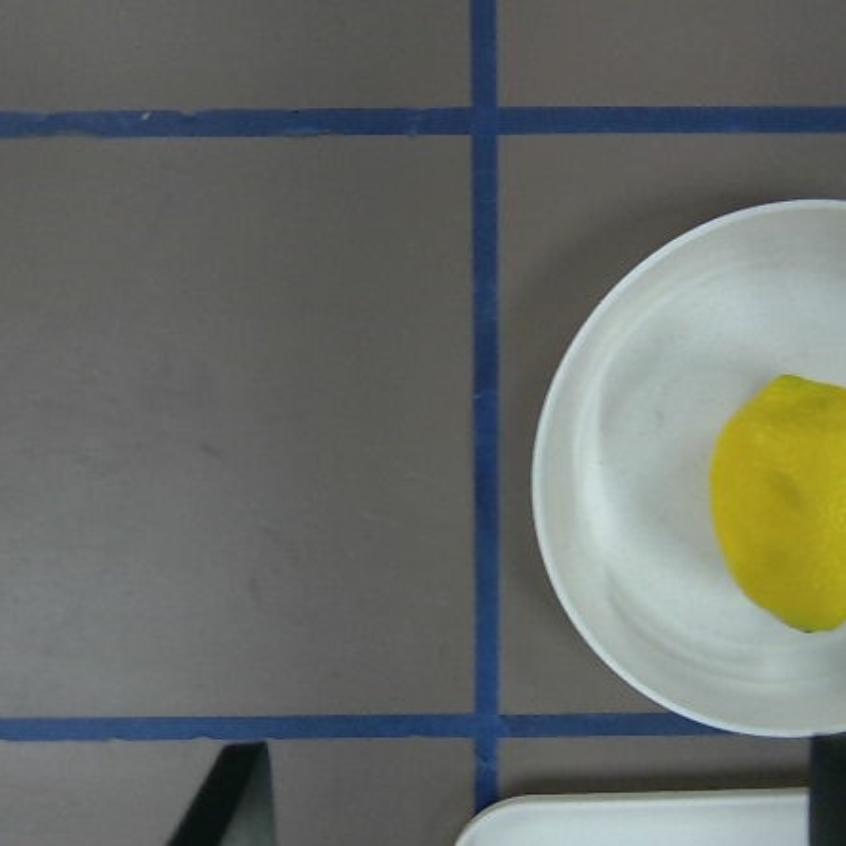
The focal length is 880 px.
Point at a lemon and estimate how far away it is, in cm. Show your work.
Location: (810, 493)
Edges: (809, 381), (809, 630)
Apparent size = 630 − 381 = 249 px
Actual size ≈ 8.6 cm
Depth = focal length × actual size ÷ apparent size = 880 × 8.6 ÷ 249 = 30.4 cm
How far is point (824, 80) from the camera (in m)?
0.333
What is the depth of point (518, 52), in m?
0.331
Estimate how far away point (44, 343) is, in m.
0.343
